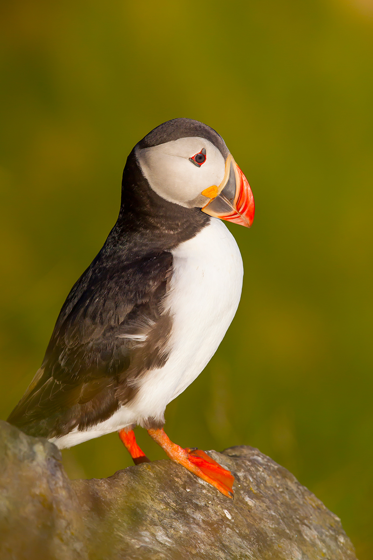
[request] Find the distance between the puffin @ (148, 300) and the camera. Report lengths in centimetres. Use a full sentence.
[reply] The camera sees the puffin @ (148, 300) at a depth of 41.6 cm.
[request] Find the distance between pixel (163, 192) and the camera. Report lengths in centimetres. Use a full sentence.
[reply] The camera sees pixel (163, 192) at a depth of 42.9 cm.
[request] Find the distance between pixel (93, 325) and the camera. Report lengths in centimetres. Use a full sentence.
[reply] The camera sees pixel (93, 325) at a depth of 41.9 cm.
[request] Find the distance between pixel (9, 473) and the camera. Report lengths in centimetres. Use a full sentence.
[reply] The camera sees pixel (9, 473) at a depth of 32.4 cm.
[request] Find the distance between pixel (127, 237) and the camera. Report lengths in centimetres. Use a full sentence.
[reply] The camera sees pixel (127, 237) at a depth of 44.4 cm.
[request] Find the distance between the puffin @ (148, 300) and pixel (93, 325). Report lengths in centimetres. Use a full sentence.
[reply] Measured in 3D, the distance from the puffin @ (148, 300) to pixel (93, 325) is 3.5 cm.
